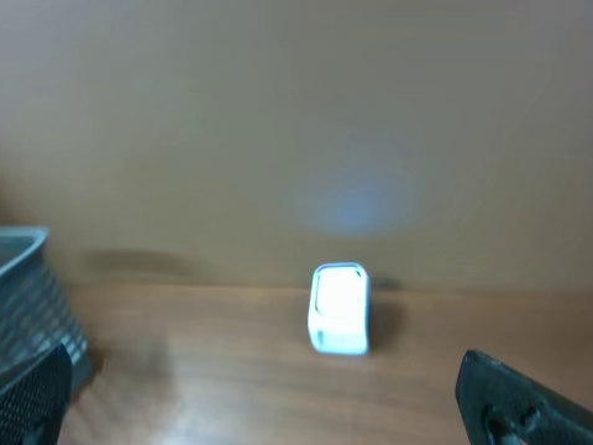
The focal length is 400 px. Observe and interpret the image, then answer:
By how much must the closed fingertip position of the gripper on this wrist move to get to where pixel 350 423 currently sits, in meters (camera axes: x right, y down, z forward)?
(0.079, 0.235, 0.450)

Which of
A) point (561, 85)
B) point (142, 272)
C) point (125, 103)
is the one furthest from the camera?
point (142, 272)

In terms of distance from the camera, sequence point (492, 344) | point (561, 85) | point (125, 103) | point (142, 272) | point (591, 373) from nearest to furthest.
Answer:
point (561, 85), point (591, 373), point (492, 344), point (125, 103), point (142, 272)

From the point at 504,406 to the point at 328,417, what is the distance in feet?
1.746

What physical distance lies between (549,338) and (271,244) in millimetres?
458

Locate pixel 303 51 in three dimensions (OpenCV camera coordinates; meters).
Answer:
(0.008, -0.234, 0.547)

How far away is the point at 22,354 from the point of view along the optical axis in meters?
0.606

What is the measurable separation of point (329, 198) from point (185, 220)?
12.02 inches

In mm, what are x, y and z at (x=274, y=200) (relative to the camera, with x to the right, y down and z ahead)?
(-40, -38, 707)

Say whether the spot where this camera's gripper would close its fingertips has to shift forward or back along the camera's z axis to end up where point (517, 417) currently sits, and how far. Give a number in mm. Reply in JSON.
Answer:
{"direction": "back", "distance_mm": 18}

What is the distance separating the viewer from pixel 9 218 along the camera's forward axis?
0.972 m

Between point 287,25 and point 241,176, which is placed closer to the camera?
point 287,25

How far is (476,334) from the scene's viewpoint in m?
0.621

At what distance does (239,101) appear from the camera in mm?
615

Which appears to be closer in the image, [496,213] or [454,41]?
[454,41]

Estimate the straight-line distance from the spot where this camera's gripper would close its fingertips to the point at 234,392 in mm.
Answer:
590

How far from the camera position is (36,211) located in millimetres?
923

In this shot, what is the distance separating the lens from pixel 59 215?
2.974 feet

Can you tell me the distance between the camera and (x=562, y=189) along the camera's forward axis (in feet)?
1.855

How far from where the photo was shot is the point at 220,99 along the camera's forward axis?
62.2cm

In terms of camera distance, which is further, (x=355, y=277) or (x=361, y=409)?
(x=355, y=277)

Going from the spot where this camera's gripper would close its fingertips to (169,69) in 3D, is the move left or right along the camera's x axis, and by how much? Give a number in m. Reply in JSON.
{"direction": "left", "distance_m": 0.192}

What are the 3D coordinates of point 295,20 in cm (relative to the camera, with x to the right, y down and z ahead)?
(-0.2, -26.6, 52.5)

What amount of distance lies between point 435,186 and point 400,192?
0.050 m

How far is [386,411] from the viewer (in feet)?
1.797

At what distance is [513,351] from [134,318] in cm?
71.0

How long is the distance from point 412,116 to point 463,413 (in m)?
0.515
